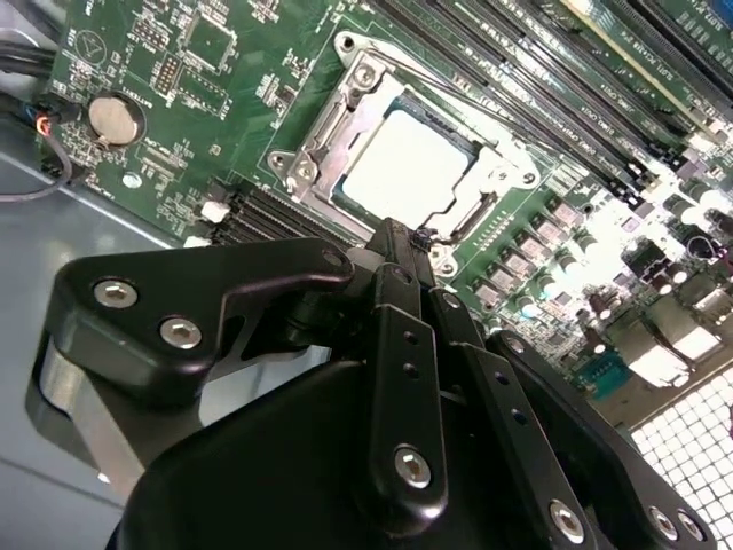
camera-to-cpu cover at (326, 131) distance (cm)	18.5
the green motherboard at (230, 69) distance from viewpoint (cm)	18.1
the spot at pixel (620, 140) depth from viewpoint (cm)	18.4
depth at the thin metal lever rod at (446, 86) (cm)	17.8
front-most of the spot at pixel (615, 53), the spot at pixel (57, 296)	spot at pixel (57, 296)
